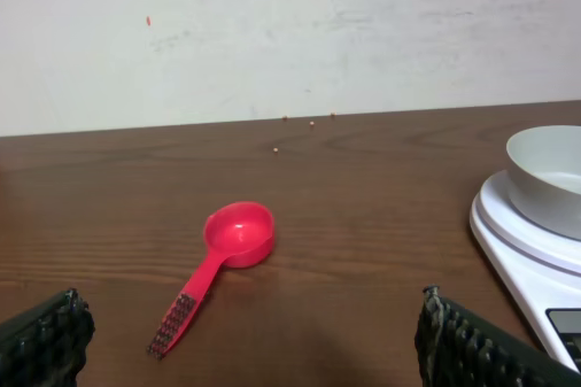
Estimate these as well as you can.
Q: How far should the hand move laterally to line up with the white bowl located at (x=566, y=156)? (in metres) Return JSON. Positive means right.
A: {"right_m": 0.276}
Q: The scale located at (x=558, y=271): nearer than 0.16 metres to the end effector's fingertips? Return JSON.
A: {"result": false}
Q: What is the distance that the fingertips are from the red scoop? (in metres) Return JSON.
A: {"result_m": 0.266}
